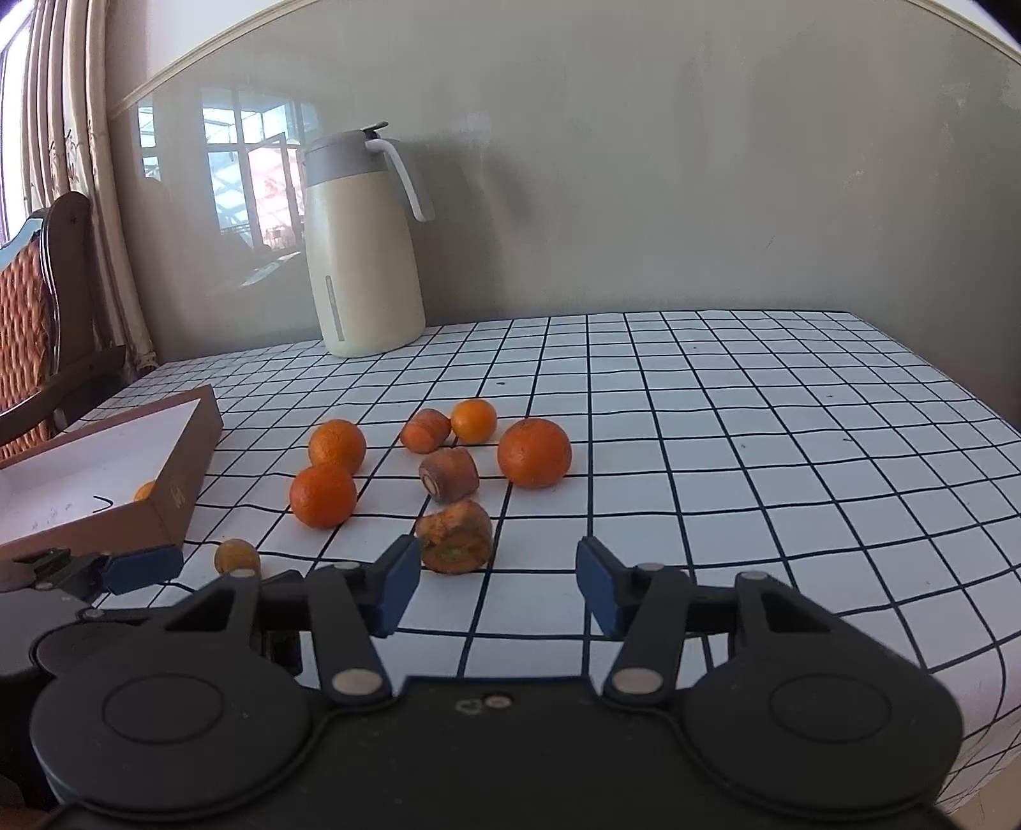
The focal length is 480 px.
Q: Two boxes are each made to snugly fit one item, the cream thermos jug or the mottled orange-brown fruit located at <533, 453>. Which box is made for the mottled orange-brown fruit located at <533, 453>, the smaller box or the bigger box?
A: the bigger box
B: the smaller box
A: B
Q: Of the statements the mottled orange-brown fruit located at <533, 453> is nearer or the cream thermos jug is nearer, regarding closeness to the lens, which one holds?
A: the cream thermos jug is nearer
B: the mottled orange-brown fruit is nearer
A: B
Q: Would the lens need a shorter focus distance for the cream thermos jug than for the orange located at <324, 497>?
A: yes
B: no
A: B
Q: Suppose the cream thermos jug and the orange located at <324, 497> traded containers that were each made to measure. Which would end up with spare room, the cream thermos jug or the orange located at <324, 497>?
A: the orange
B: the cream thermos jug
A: A
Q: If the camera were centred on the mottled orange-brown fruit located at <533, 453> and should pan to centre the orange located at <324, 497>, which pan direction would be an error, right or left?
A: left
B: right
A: B
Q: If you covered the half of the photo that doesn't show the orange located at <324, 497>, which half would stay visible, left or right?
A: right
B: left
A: B
